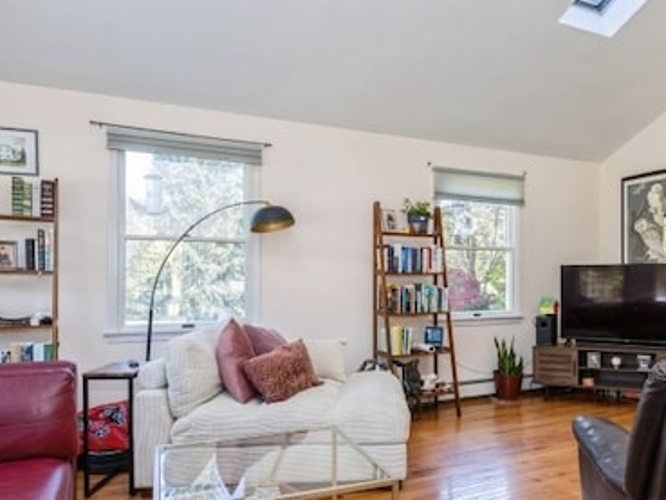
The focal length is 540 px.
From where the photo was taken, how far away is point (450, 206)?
4816 mm

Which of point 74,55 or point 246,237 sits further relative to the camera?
point 246,237

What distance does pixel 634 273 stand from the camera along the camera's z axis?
14.2 feet

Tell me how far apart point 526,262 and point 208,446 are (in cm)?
364

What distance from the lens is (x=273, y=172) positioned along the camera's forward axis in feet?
13.8

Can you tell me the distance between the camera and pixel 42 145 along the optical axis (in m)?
3.76

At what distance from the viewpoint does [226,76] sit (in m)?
3.78

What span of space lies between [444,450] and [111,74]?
315 cm

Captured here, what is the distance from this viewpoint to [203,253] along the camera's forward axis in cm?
411

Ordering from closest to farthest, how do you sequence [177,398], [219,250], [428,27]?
[177,398] → [428,27] → [219,250]

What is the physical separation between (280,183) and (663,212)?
3398mm

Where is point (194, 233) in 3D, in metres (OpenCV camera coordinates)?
(-0.96, -0.11, 4.09)

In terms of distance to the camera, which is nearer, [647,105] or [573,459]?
[573,459]

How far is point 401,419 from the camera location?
110 inches

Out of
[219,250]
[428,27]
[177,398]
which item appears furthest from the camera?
[219,250]

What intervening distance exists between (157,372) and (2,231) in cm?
145

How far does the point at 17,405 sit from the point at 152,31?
218cm

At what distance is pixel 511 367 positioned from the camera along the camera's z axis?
464 cm

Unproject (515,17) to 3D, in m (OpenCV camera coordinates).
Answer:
(1.20, -1.52, 3.45)

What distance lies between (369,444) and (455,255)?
8.18 feet

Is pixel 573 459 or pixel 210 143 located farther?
pixel 210 143

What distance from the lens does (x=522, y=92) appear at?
4169 millimetres

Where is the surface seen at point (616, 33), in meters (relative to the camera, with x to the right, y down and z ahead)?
(2.02, -1.55, 3.64)
